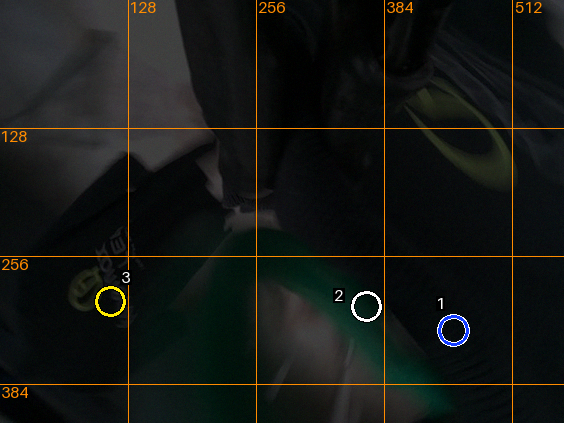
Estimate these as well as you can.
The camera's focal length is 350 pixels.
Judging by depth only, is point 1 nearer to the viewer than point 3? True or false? True.
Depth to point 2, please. 7.1 centimeters.
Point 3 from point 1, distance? 78.6 centimeters.
